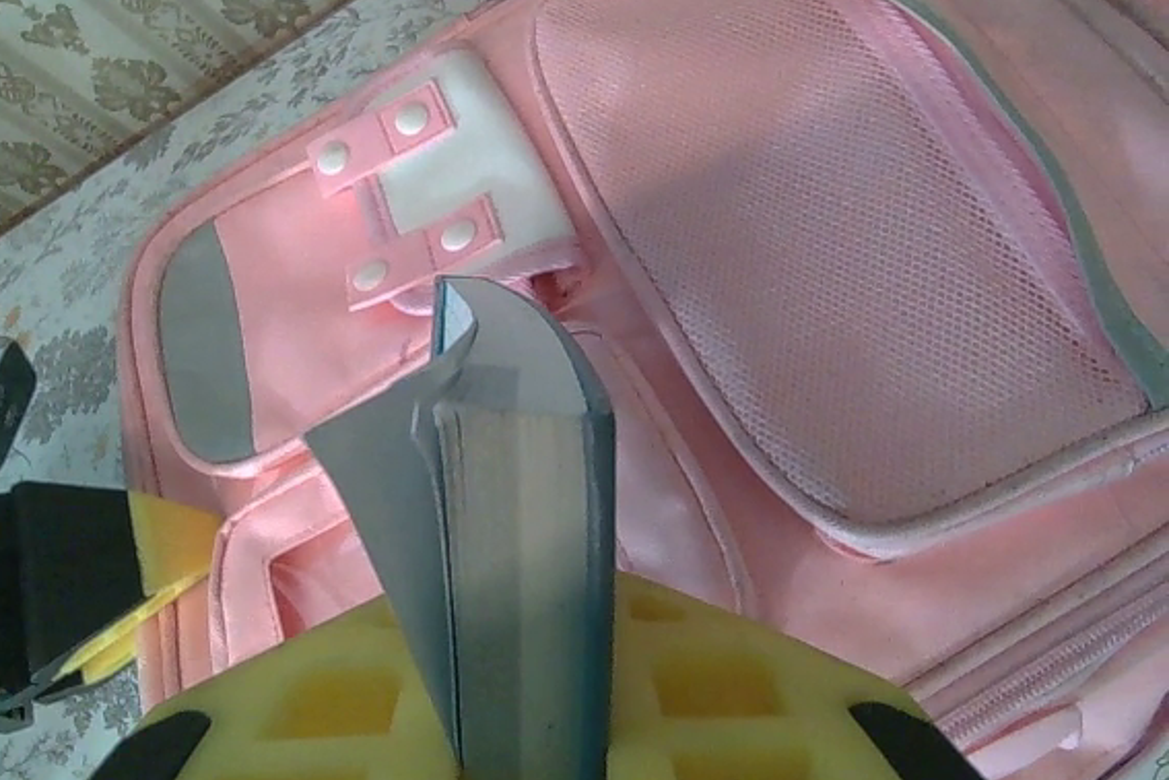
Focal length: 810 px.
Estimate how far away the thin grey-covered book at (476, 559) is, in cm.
6.2
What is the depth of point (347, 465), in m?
0.068
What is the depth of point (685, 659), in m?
0.070
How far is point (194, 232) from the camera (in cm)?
33.6
